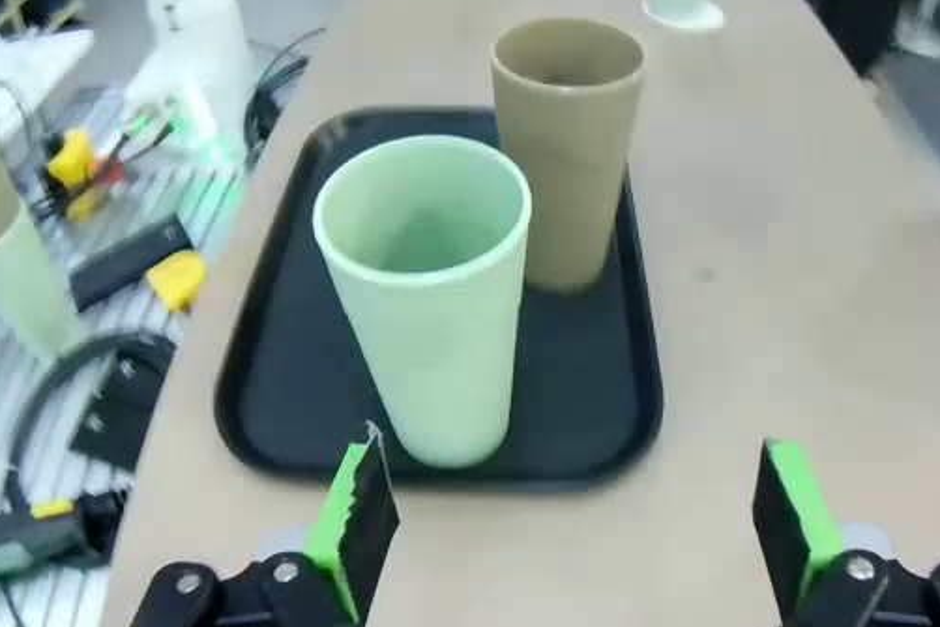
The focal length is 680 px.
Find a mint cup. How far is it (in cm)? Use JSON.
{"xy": [425, 294], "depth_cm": 24.0}
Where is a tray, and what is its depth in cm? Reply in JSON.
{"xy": [279, 365], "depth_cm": 39.2}
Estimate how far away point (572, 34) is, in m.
0.384
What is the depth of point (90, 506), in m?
0.416
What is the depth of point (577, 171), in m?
0.370
